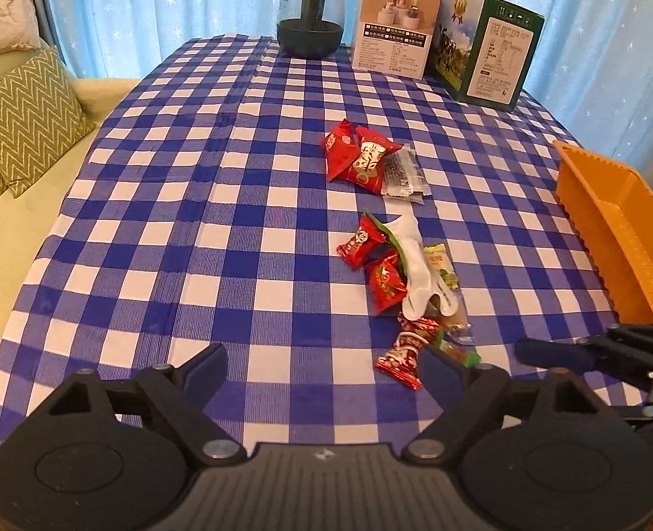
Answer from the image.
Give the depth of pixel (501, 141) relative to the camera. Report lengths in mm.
459 mm
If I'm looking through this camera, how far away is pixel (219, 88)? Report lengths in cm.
45.7 cm
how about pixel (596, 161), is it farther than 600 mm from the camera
nope
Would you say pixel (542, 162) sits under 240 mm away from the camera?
nope
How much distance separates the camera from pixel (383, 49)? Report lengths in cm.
53.1 cm
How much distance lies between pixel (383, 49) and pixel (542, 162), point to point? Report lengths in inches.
13.1 in
